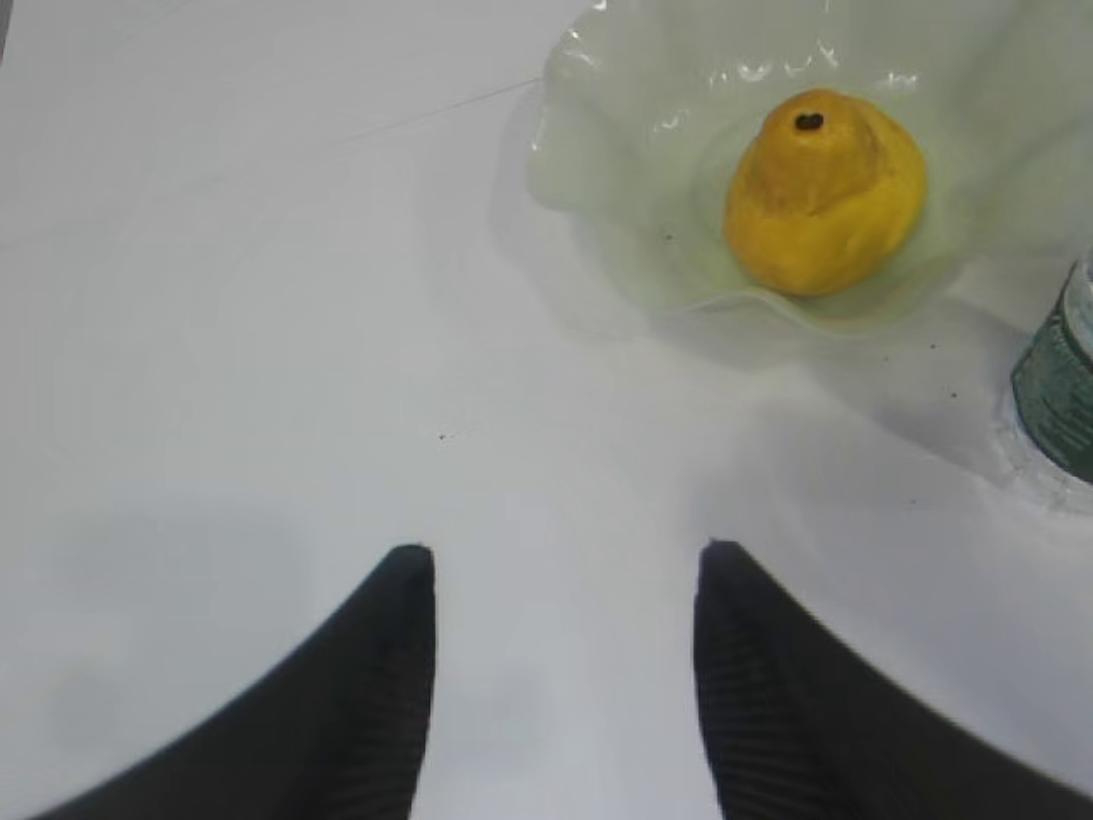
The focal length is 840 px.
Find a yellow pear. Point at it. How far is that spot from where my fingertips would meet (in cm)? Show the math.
Where the fingertips would meet: at (563, 603), depth ≈ 12.0 cm
Yellow pear: at (829, 183), depth ≈ 28.5 cm
Ahead = object depth - fingertip depth = 28.5 - 12.0 = 16.5 cm
Right of the fingertips ≈ 9.3 cm
Down from the fingertips ≈ -9.9 cm
Straight-line distance = √(ahead² + right² + down²) = √(16.5² + 9.3² + (-9.9)²) = 21.4 cm
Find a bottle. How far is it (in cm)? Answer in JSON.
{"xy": [1046, 419], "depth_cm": 25.5}
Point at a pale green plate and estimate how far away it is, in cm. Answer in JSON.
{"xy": [661, 86], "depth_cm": 38.5}
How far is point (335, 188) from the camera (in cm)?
43.3
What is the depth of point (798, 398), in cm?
32.2
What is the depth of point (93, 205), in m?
0.468
